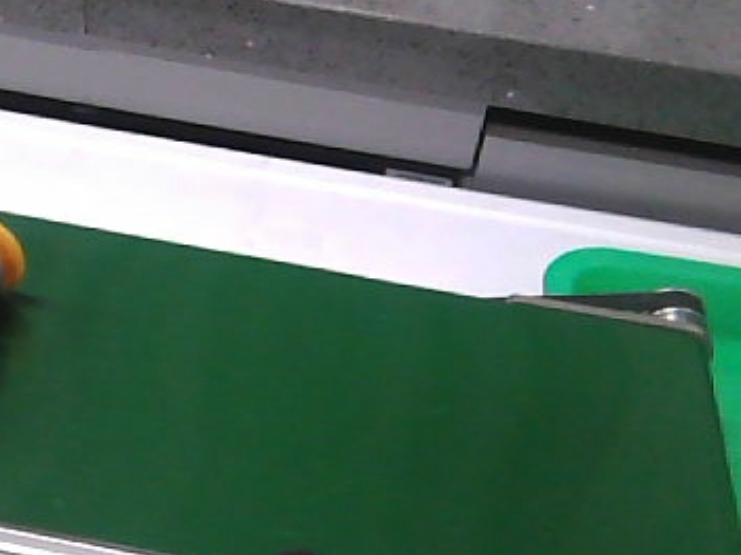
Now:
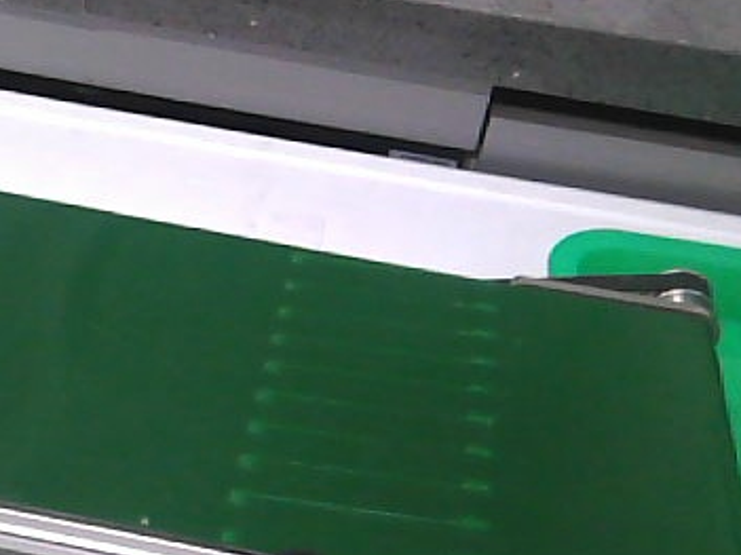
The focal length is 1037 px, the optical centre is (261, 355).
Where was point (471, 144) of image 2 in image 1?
[466, 163]
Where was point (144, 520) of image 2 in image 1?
[141, 538]
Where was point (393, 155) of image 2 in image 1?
[389, 173]
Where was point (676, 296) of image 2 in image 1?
[670, 314]
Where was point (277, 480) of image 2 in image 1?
[274, 498]
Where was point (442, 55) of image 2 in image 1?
[437, 76]
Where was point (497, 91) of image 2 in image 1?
[491, 111]
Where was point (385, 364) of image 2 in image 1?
[381, 382]
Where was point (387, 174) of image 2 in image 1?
[383, 192]
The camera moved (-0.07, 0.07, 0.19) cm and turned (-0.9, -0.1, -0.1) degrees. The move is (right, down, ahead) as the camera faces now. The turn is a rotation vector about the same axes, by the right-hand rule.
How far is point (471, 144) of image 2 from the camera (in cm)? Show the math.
Match in image 1: (466, 163)
Lens distortion: small
With the camera's turn undone = (466, 163) rotated by (0.9, 0.1, 0.1) degrees = (469, 146)
Shift in x = 469 - 471 = -2 px, too small to triangulate
Depth by eye ≈ 57.0 cm
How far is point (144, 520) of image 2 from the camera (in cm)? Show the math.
Match in image 1: (141, 538)
Lens distortion: small
With the camera's turn undone = (141, 538) rotated by (0.9, 0.1, 0.1) degrees = (143, 521)
Shift in x = 143 - 144 = -1 px, too small to triangulate
Depth by eye ≈ 30.9 cm
